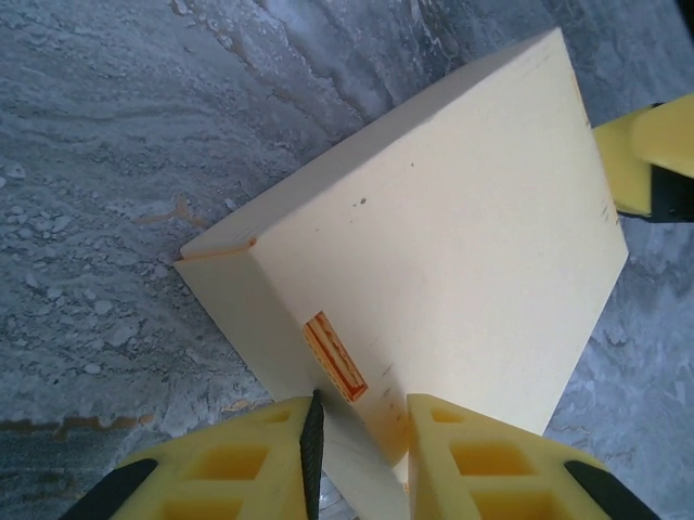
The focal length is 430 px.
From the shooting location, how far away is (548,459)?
6.2 cm

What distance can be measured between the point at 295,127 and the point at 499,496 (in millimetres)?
109

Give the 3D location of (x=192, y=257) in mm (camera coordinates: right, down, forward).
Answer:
(-36, -1, 95)

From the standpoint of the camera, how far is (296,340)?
3.24 inches

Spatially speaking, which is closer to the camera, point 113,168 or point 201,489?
point 201,489

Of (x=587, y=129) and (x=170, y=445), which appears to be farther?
(x=587, y=129)

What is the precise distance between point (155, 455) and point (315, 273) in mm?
40

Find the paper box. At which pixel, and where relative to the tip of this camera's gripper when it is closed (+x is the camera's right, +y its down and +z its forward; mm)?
[434,217], offset (19, -46, 12)

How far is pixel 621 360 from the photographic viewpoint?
292 mm

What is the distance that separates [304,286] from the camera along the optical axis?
0.080 meters

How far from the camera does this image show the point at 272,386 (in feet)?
0.364

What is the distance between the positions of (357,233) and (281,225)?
0.70 inches

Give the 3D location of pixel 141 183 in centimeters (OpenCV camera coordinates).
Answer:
(-5.0, -1.8, 10.0)

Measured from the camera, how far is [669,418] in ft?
1.165

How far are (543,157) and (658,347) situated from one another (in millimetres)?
295

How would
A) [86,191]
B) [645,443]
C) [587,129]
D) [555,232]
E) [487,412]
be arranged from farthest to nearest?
[645,443] > [587,129] > [555,232] > [487,412] > [86,191]

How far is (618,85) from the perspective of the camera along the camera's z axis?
312 mm

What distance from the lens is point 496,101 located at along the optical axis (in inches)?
4.91
